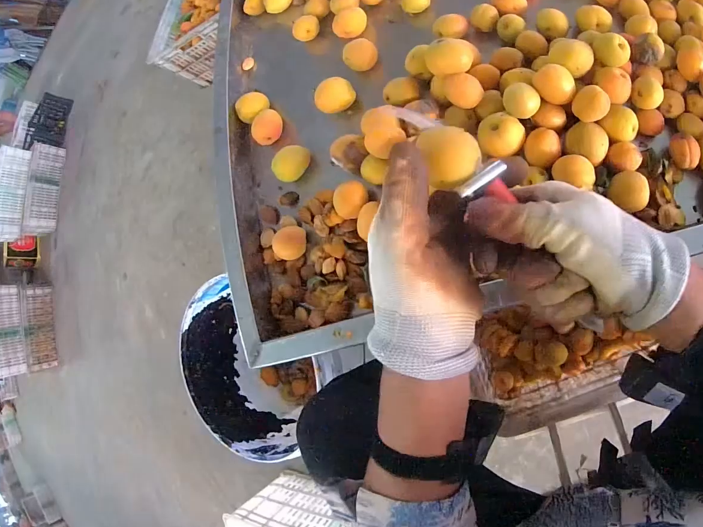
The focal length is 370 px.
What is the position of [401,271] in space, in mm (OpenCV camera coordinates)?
(26, 4, 194)

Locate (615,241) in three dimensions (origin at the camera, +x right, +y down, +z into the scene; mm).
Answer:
(136, -14, 156)

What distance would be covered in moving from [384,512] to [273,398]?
0.548m

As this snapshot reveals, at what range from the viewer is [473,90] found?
0.312 m

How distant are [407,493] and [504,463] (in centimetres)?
62.5

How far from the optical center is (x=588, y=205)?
0.169 metres

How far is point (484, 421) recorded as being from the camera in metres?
0.263

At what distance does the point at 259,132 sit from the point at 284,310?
22.6cm

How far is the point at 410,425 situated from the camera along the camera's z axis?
0.709 feet

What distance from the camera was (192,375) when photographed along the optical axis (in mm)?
627

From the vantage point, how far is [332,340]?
1.156 ft

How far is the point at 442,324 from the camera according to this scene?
0.203 meters

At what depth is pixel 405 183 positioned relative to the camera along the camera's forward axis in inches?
7.81

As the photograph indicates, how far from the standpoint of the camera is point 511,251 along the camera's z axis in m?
0.204

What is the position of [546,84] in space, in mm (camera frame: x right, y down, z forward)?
(166, -171, 273)
